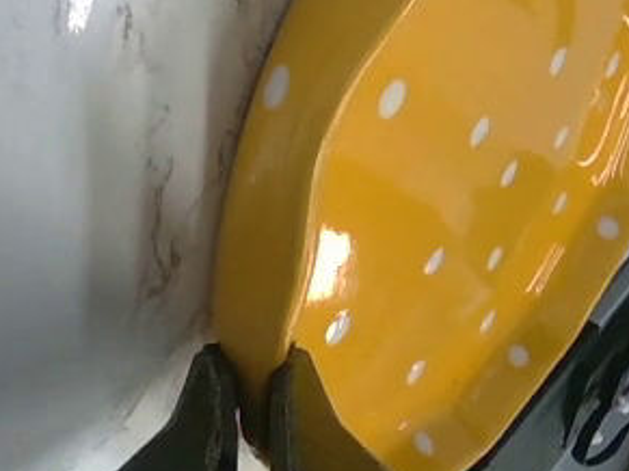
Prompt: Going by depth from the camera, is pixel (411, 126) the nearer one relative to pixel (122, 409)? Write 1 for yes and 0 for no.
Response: 0

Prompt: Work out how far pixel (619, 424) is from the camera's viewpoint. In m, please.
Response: 0.571 m or so.

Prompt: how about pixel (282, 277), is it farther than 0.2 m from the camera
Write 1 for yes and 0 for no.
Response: 0

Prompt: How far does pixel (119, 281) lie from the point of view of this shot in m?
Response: Somewhere near 0.130 m.

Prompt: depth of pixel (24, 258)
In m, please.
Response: That's 0.112 m.

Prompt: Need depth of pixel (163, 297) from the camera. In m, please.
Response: That's 0.141 m.

